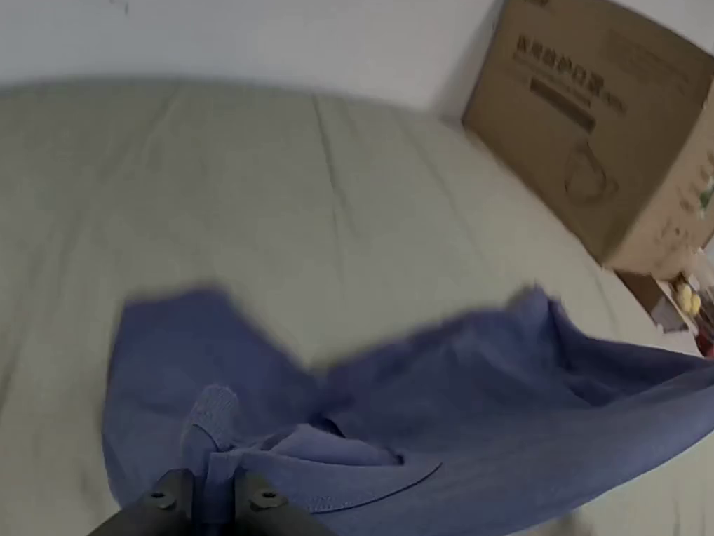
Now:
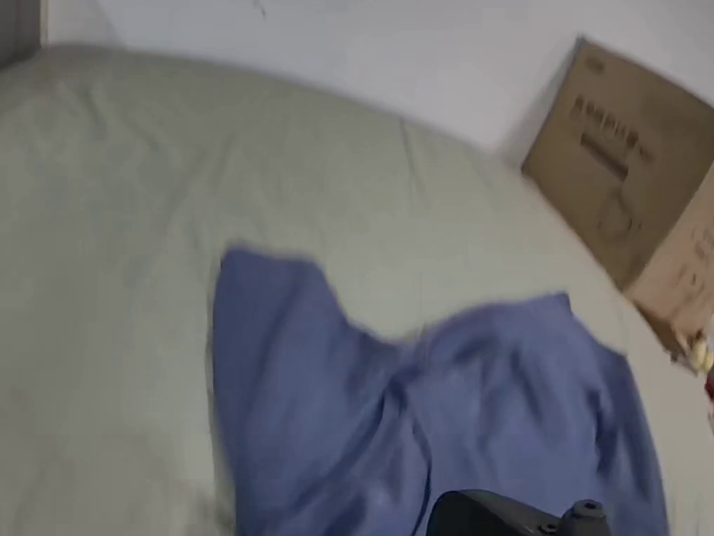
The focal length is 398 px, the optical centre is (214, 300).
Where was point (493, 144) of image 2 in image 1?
[425, 101]
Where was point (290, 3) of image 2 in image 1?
out of view
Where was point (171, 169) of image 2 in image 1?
out of view
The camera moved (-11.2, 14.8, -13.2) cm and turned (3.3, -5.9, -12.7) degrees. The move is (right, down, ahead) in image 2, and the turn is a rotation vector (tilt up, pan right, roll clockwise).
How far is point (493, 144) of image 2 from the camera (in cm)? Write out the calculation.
Same point in image 1: (425, 101)
Lens distortion: too large to triangulate
Depth ≈ 98.1 cm
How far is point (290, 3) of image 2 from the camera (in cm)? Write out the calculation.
Same point in image 1: out of view, so can't triangulate
Depth ≈ 83.0 cm
